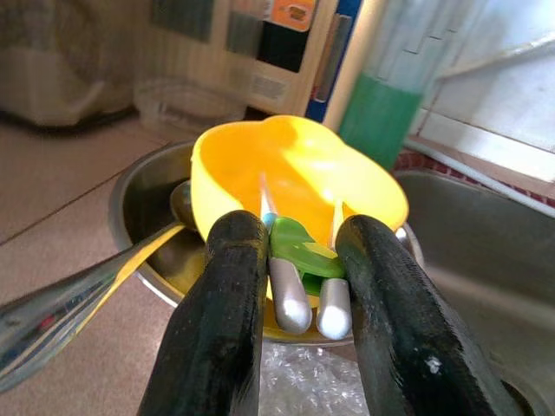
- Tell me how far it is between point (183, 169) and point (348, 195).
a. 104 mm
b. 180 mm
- a
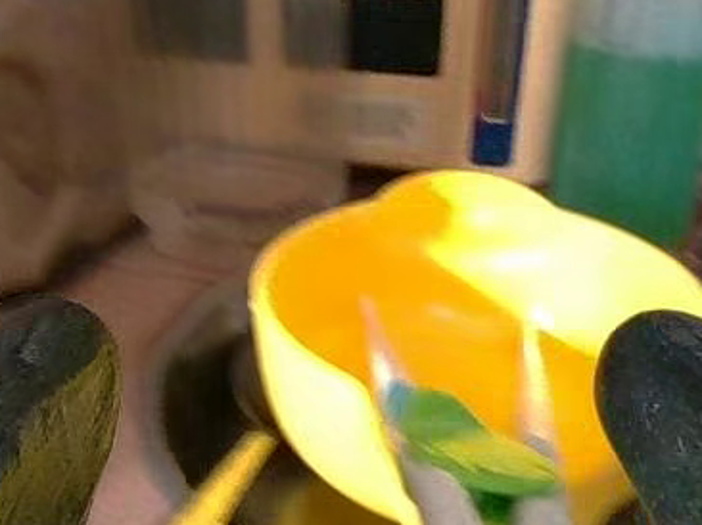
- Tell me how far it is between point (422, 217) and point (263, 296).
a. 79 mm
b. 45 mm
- a
